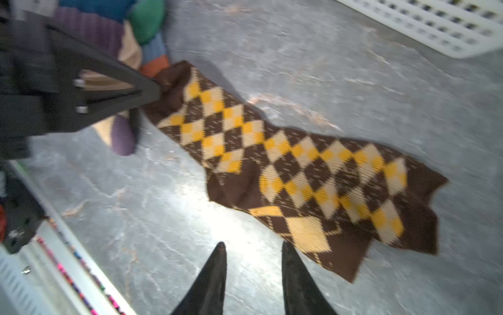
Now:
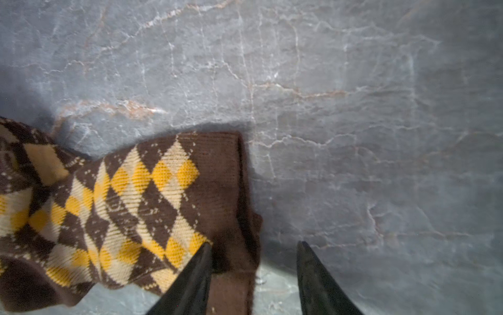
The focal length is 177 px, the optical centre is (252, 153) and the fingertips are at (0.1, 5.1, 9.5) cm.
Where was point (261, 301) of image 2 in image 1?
[364, 265]
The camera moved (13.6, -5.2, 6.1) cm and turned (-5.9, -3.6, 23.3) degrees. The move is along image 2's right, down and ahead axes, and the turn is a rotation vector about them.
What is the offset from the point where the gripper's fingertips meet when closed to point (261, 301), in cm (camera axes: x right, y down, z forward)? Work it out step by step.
Same point in image 1: (364, 265)
Lens distortion: small
With the camera's turn undone = (364, 265) rotated by (5.9, 3.6, -23.3) degrees = (407, 192)
Disparity in x = 407 - 261 = 146 px
Pixels from centre = 407 - 252 = 155 px
Depth = (focal length * move right - pixels from centre * move ahead) / disparity = (177 * 13.6 - 155 * 6.1) / 146 = (2407.2 - 945.5) / 146 = 1461.7 / 146 = 10.0 cm
Right of the camera ~ 0.5 cm
Down from the camera ~ 7.8 cm
Offset = (right, down, depth) - fingertips = (0.5, 7.8, 10.0) - (0.1, 5.1, 9.5) = (0.4, 2.7, 0.5) cm
Between the fingers? no
